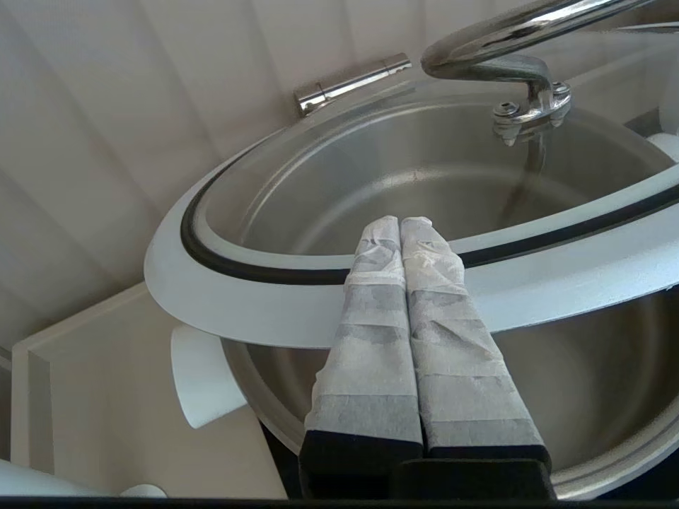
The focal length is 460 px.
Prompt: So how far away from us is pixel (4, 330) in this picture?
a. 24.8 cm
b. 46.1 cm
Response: b

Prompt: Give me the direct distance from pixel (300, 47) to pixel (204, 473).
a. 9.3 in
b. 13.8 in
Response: b

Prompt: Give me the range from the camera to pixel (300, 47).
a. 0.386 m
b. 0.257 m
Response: a

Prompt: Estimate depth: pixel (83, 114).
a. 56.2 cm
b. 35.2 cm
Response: b

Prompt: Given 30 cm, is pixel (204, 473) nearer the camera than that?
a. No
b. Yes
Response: a

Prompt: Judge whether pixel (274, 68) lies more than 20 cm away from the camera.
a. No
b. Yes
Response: b

